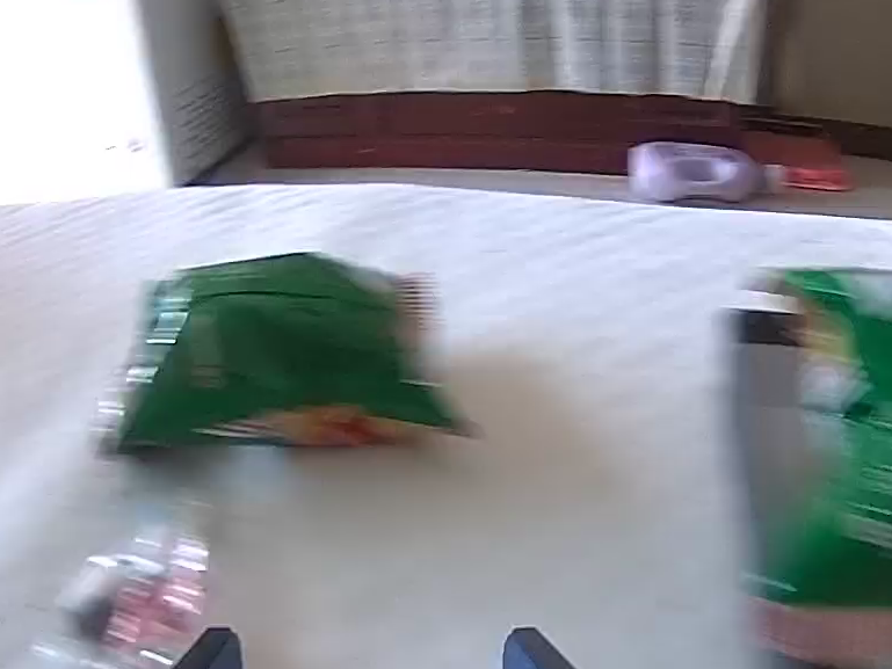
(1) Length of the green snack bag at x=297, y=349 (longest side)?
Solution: approx. 10.4 centimeters
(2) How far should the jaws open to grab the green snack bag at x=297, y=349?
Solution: approx. 7.2 centimeters
